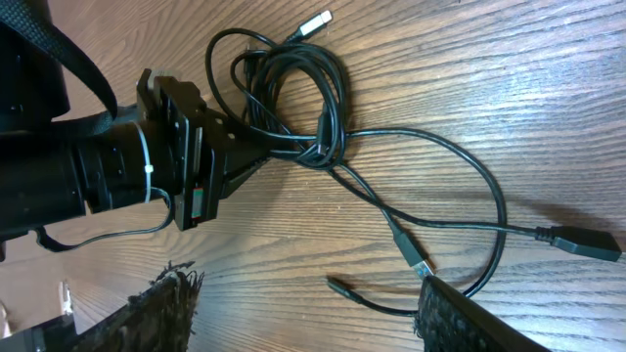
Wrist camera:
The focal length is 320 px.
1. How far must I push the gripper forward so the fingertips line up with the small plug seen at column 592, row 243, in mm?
Still 65mm.
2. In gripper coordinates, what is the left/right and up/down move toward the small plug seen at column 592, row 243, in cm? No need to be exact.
The in-plane displacement from the gripper axis to the small plug seen at column 592, row 243 amounts to 15cm right and 3cm down.
